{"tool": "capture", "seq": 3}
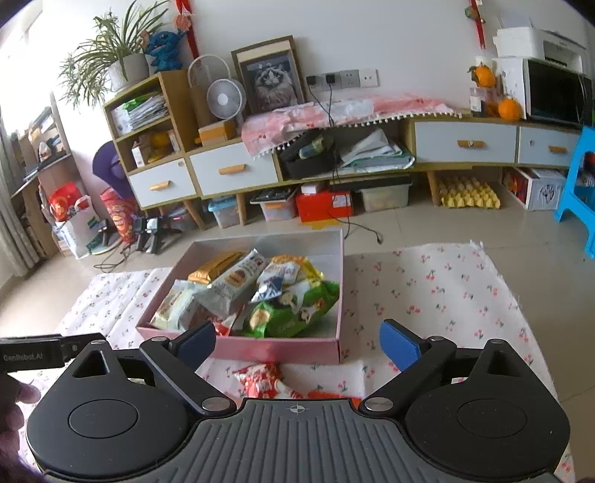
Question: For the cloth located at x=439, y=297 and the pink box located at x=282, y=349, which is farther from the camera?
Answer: The cloth, it's more distant.

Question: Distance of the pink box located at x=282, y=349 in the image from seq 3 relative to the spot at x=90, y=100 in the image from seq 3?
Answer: Close to 167.6cm.

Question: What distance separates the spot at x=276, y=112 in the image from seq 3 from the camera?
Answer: Depth: 103.5cm.

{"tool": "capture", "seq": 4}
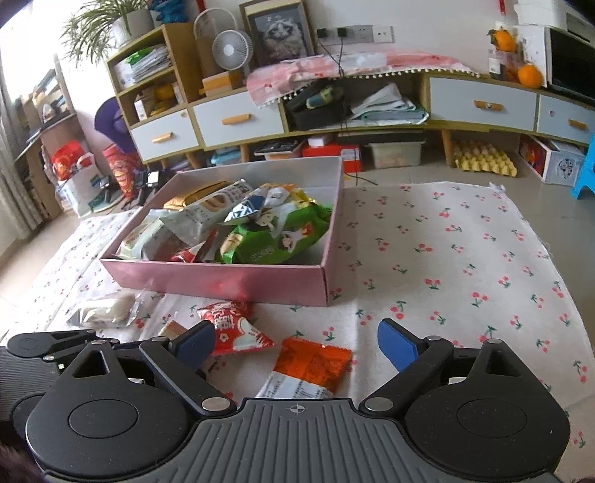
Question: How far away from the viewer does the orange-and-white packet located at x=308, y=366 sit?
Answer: Approximately 17.6cm.

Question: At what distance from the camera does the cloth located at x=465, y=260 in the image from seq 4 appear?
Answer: 22.4cm, roughly.

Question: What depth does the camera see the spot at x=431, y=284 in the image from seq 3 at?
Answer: 33.3cm or so.

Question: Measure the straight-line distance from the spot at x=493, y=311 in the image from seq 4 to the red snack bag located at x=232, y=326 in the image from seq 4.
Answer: About 20.3cm apart.

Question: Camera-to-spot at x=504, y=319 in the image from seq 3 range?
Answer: Close to 24.7cm.

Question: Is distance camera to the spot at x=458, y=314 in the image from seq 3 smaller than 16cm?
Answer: no

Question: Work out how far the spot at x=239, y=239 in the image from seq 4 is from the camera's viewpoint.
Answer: Approximately 24.3cm.

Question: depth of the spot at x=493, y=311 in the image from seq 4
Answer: About 17.8cm from the camera.

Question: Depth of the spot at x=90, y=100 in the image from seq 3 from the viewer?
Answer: Depth: 103.1cm.

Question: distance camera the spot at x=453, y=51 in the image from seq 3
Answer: 84.6cm or so.

